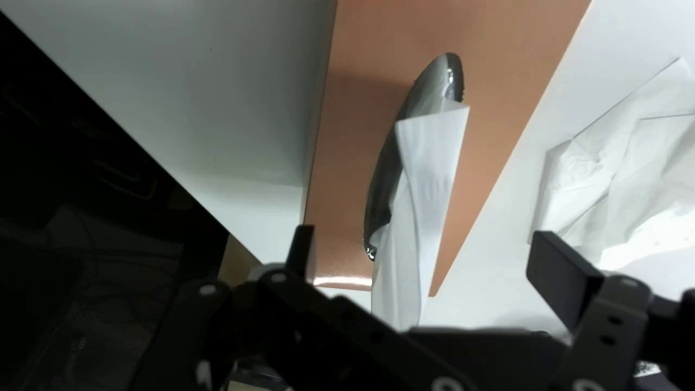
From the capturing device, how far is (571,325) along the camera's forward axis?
0.438 ft

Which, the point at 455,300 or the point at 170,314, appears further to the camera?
the point at 455,300

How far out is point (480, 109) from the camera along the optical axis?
0.693 ft

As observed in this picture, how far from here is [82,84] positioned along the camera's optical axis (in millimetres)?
330

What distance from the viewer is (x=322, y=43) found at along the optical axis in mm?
308

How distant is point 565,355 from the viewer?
0.254ft

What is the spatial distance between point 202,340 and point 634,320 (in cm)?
9.8

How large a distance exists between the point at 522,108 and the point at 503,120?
11mm

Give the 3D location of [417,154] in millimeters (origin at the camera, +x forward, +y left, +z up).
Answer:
(154, -26, 17)

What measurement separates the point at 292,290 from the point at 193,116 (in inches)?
11.30

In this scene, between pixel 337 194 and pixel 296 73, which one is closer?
pixel 337 194

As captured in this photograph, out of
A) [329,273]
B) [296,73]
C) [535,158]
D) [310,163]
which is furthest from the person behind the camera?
[535,158]

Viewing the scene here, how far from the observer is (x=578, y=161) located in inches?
14.89

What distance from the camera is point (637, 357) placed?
3.21 inches

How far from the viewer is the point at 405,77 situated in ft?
0.650

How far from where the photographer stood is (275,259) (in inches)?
19.12

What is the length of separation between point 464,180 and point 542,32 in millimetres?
89

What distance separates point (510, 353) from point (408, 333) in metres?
0.023

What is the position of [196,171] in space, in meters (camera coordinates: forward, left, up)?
(0.388, 0.149, 0.025)

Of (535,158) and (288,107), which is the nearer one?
(288,107)

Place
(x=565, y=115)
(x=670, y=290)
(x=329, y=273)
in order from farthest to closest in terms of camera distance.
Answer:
1. (x=670, y=290)
2. (x=565, y=115)
3. (x=329, y=273)

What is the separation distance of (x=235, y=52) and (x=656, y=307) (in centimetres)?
30.5

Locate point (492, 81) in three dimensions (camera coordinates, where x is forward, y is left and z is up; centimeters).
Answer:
(20.1, -7.2, 5.8)
